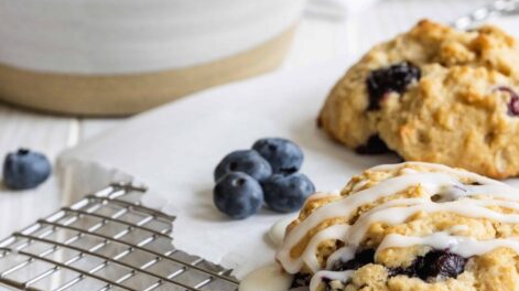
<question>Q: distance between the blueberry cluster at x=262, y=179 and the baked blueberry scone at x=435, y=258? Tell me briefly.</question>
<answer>I get 8.2 centimeters.</answer>
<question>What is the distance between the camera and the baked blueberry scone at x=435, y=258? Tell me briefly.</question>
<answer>Approximately 60.3 centimeters.</answer>
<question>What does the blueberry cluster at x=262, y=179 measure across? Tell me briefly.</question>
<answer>I'd say 2.6 centimeters.</answer>
